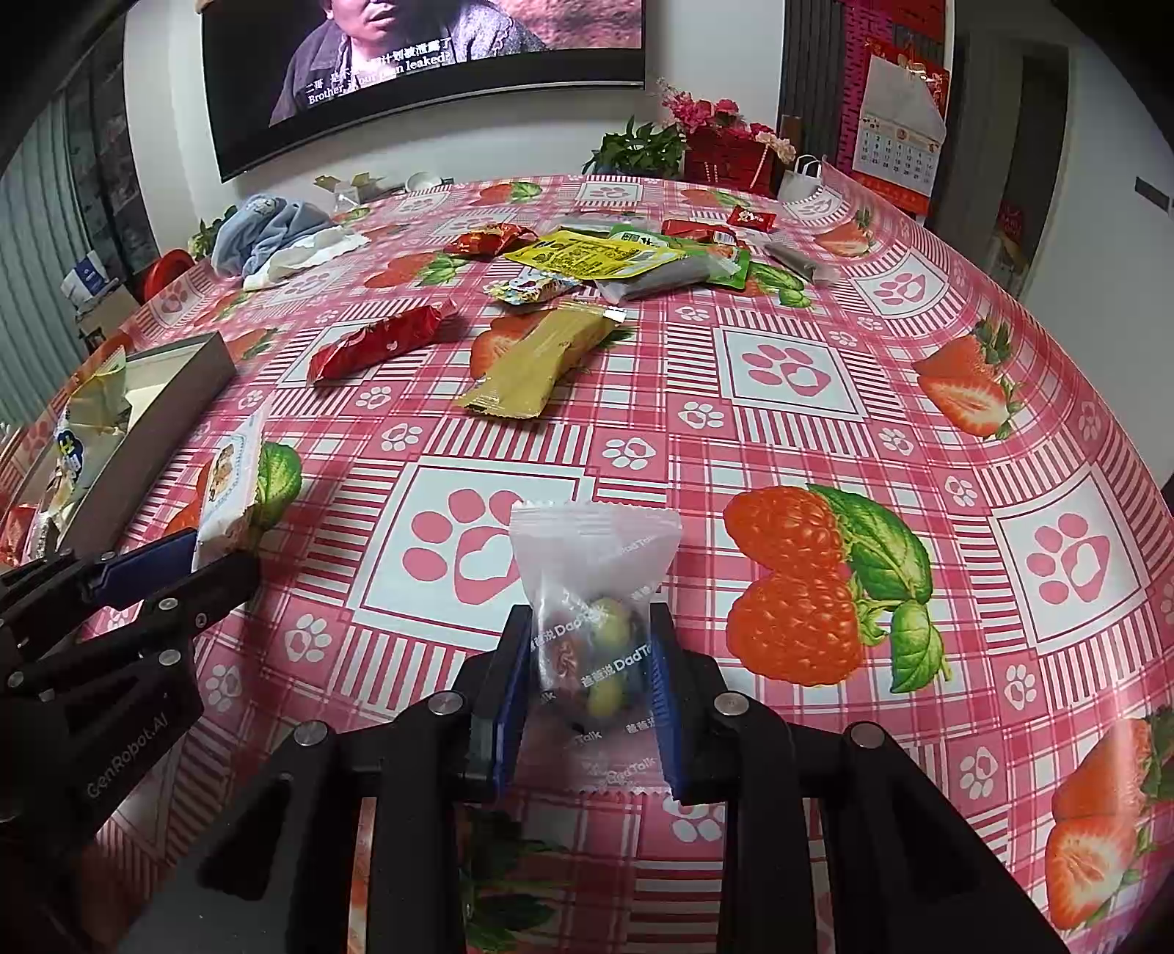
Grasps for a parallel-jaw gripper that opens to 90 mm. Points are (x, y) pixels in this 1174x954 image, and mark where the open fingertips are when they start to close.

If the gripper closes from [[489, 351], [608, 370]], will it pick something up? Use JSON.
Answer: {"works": true}

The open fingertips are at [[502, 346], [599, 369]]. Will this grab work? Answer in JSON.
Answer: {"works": true}

